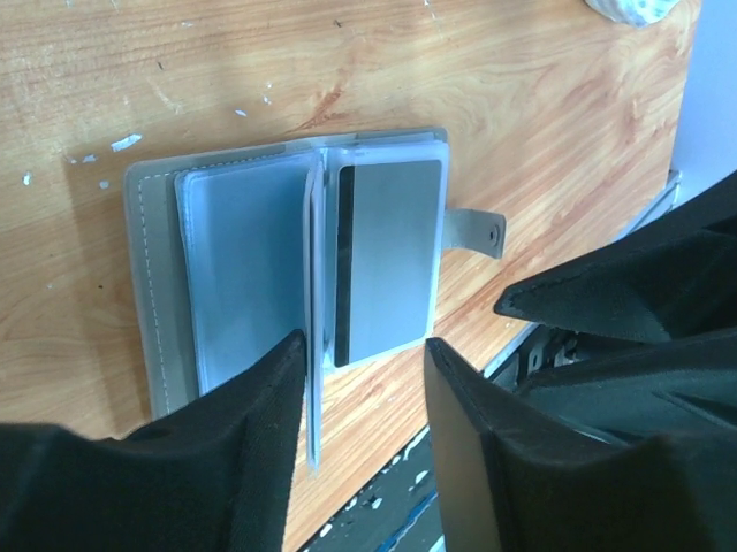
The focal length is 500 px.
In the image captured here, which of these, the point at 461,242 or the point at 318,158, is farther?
the point at 461,242

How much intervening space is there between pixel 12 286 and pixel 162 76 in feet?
0.228

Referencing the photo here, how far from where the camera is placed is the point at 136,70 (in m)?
0.135

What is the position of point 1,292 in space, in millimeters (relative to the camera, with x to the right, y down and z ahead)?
(-94, 4, 126)

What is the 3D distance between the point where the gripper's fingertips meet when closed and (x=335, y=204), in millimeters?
60

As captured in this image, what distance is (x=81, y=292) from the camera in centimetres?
14.0

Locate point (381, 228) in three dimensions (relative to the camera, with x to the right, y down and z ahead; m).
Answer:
(0.005, -0.019, 0.204)

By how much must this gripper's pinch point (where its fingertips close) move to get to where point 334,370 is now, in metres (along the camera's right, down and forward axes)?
(-0.014, 0.020, 0.063)

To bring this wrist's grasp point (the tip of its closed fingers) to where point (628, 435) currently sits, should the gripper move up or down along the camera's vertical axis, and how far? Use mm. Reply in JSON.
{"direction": "down", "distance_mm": 26}

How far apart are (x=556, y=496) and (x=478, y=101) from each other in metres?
0.240

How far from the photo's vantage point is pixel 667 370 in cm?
12.2

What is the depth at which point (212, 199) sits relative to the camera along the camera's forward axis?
0.451 feet

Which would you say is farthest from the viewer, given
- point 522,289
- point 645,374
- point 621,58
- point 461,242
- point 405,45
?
point 621,58

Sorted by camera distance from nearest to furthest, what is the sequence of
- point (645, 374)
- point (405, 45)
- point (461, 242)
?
point (645, 374) → point (405, 45) → point (461, 242)

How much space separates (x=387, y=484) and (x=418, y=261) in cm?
15.2

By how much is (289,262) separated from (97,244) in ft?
0.193

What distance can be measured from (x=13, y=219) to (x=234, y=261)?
5.6 centimetres

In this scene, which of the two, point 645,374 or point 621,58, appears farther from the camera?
point 621,58

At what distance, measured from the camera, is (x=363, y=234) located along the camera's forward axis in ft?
0.649

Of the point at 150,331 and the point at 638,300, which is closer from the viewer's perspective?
the point at 150,331

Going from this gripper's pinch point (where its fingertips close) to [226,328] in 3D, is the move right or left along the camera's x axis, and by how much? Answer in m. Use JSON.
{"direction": "left", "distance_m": 0.044}

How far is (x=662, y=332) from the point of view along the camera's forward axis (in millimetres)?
174

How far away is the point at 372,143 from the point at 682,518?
18.5 cm

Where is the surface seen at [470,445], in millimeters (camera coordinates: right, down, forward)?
(16, 27, 80)

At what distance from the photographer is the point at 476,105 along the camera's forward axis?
0.256m

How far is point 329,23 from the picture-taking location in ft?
0.580

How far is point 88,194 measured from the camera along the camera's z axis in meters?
0.135
